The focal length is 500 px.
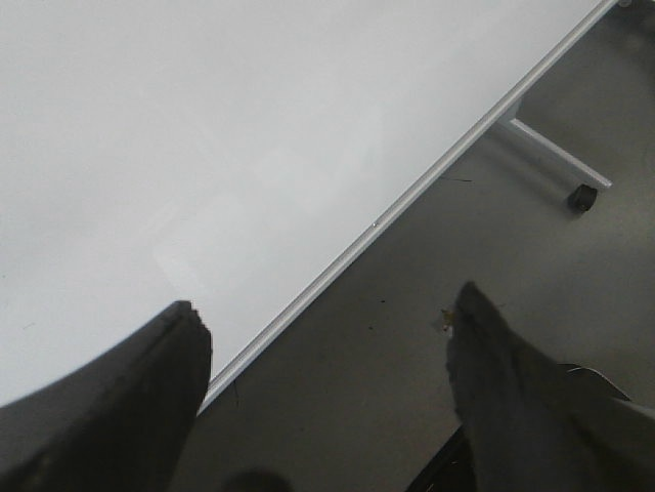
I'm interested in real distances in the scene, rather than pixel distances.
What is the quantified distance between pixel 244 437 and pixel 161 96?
0.909 meters

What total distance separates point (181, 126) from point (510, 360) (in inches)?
12.24

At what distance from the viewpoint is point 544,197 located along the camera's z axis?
124.7 centimetres

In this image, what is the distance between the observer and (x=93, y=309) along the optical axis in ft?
1.184

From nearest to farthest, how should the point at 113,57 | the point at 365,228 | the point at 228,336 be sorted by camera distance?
the point at 113,57, the point at 228,336, the point at 365,228

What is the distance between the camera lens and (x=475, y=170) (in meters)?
1.291

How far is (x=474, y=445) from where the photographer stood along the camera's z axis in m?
0.100

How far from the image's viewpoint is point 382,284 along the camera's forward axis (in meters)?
1.182

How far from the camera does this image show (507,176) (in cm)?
127.7

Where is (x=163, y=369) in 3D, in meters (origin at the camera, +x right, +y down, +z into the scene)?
(-0.030, 0.026, 0.091)

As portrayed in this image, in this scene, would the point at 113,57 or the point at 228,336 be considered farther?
the point at 228,336

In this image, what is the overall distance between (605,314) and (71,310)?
1.115 meters

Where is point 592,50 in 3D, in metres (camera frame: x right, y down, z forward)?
(0.736, -0.481, 1.414)

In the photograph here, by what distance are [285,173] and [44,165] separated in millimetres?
174

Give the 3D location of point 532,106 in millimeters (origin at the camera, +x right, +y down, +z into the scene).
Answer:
(547, -313, 1353)

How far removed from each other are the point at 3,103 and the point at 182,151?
0.357 feet

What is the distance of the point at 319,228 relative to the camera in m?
0.460

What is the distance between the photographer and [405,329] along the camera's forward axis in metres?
1.136

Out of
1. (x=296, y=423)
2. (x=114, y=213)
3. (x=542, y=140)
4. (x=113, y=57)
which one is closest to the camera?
(x=113, y=57)

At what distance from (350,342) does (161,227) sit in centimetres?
82.7

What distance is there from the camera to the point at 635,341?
109.3cm

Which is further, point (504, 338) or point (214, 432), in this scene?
point (214, 432)

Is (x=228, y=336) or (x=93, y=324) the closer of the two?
(x=93, y=324)
